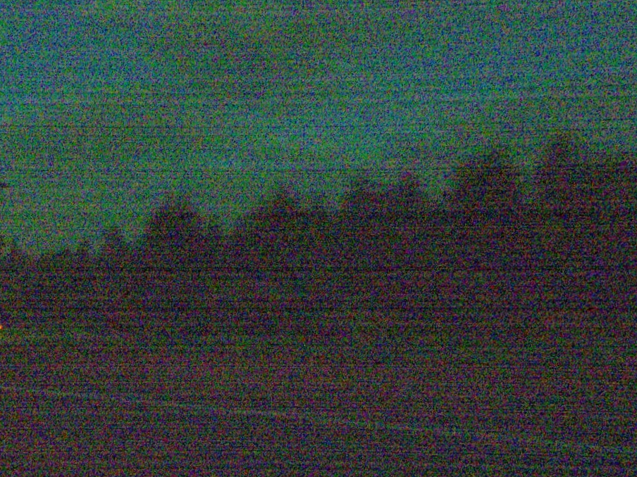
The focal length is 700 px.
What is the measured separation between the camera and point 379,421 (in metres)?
9.66

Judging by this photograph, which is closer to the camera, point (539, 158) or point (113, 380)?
point (113, 380)

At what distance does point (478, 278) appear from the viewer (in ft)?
170

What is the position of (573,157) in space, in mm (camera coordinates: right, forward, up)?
(18880, 58381, 5757)

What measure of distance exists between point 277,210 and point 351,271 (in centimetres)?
1348

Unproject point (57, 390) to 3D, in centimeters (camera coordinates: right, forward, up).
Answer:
(-529, 1350, -298)

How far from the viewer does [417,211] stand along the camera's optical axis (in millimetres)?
56199

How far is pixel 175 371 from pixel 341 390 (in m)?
3.57

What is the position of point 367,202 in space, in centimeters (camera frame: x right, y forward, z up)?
(409, 6498, 298)

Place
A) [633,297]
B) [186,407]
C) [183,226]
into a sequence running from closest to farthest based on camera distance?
[186,407] → [633,297] → [183,226]

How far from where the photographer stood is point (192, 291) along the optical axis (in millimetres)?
73253

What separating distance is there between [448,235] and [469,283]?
12.2ft

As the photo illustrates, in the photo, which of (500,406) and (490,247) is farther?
(490,247)

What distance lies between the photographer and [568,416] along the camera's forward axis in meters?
9.23

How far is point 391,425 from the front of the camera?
30.2 ft

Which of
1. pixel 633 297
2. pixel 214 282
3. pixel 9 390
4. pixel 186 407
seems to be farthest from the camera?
pixel 214 282

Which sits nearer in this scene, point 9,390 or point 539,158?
point 9,390

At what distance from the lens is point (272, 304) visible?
47.0 metres

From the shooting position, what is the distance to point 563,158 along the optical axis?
58633 mm

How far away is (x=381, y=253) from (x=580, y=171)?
16.1m

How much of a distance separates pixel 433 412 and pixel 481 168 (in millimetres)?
49528

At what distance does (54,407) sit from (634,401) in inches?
321

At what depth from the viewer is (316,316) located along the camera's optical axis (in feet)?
145
